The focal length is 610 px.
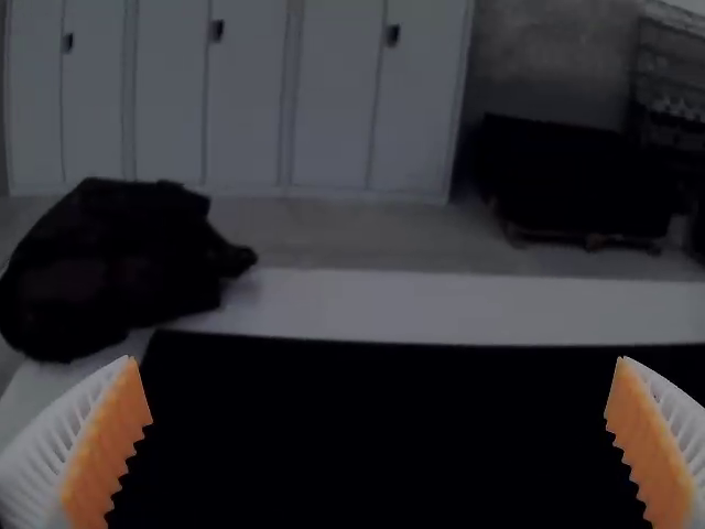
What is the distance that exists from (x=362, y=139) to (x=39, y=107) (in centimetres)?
200.3

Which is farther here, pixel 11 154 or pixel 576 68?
pixel 576 68

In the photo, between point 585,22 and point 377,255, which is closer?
point 377,255

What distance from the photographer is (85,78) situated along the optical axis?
291.0cm

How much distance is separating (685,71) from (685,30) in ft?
1.006

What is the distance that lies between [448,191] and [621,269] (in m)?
1.219

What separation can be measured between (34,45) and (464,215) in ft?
9.327

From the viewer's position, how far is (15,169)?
10.134 ft

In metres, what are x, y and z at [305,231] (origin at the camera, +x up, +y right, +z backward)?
(0.222, -0.403, -3.092)

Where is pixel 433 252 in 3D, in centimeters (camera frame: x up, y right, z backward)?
(11.2, 24.3, -302.5)

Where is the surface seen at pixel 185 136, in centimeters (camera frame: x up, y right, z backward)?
(78.6, -112.4, -319.1)

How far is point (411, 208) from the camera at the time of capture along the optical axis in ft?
11.646

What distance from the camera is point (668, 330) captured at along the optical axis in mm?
1045

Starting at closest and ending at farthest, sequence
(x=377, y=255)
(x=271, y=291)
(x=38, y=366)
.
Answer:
1. (x=38, y=366)
2. (x=271, y=291)
3. (x=377, y=255)

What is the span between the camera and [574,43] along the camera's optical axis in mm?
3487

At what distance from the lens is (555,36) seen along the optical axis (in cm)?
346.4

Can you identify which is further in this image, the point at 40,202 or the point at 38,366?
the point at 40,202

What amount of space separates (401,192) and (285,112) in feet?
2.662

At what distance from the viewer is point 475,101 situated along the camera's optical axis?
3640 millimetres

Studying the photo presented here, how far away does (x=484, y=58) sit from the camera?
350.2 centimetres

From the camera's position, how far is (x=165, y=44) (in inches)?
114.57

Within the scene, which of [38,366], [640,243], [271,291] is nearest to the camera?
[38,366]

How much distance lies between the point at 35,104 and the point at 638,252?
3.725 m
